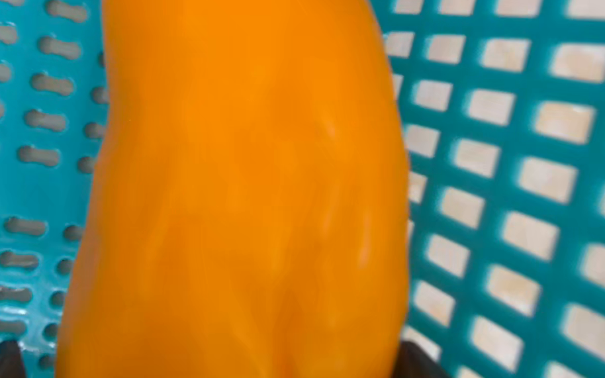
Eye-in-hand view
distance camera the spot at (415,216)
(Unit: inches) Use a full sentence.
Along the camera's viewing axis, the spot at (415,216) is 4.9 inches out.
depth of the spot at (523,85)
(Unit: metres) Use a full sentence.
The spot at (523,85) appears at a camera distance of 0.104 metres.
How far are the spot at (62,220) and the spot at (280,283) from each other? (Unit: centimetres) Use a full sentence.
A straight line from the spot at (62,220) to the spot at (280,283) would be 7.0 centimetres long.
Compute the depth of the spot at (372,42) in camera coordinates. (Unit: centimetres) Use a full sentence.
Relative to the camera, the spot at (372,42) sits at a depth of 8.0 centimetres.
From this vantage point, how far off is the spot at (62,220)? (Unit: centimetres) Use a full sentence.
The spot at (62,220) appears at a camera distance of 11.0 centimetres.
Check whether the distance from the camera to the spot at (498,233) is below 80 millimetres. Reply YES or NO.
NO
